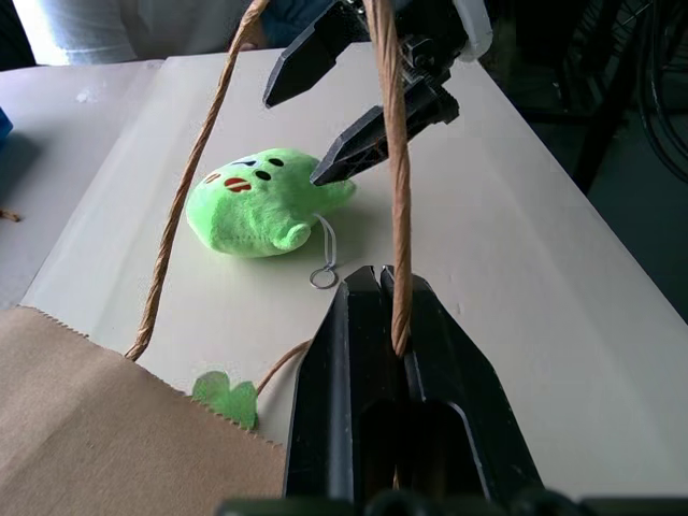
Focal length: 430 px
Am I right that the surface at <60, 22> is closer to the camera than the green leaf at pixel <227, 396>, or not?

no

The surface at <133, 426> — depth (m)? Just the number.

0.111

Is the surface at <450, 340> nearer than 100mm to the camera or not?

yes

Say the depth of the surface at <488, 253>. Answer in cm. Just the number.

25.7

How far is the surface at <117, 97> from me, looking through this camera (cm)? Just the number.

45.1

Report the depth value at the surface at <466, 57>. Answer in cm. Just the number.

20.7

